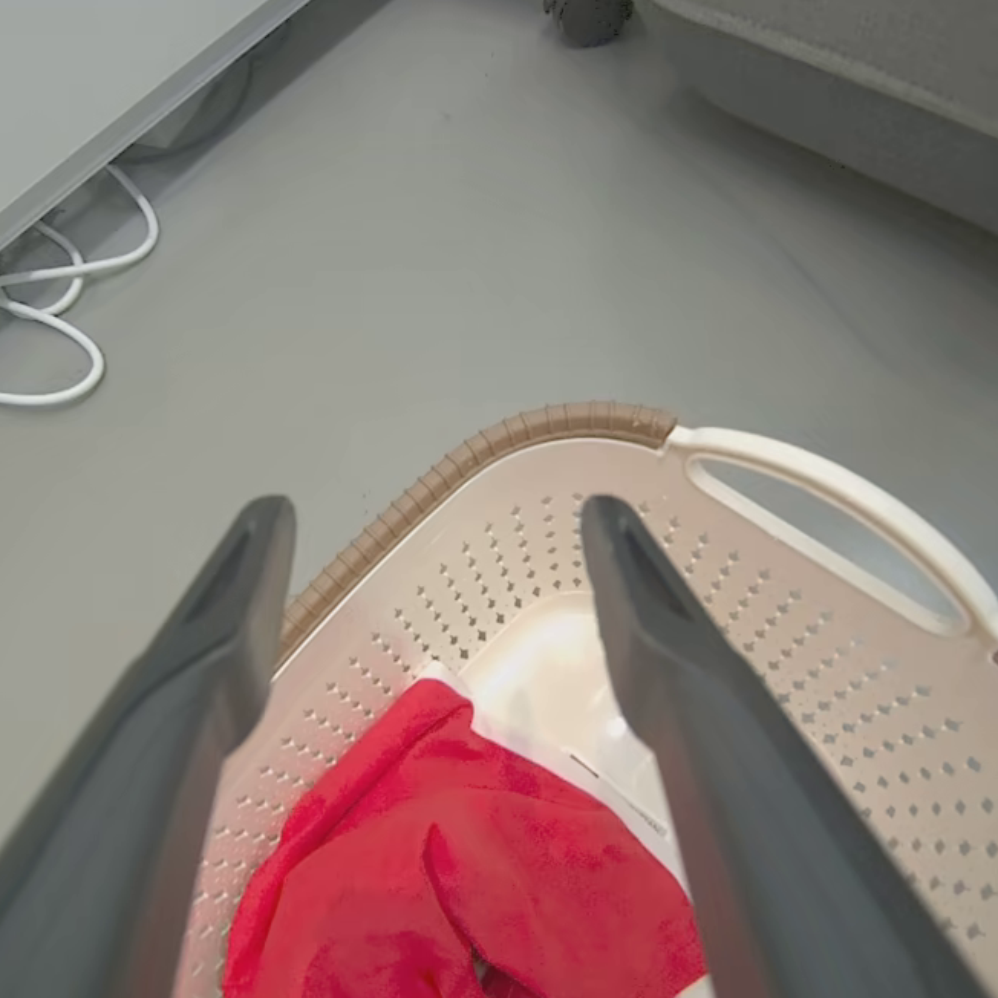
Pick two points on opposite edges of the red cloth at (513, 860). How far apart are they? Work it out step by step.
Real span ≈ 15.8 cm
Edges: (268, 860), (655, 860)
Span in the image = 655 - 268 = 387 px
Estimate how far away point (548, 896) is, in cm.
27.2
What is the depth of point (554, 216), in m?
0.516
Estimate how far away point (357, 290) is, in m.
0.512
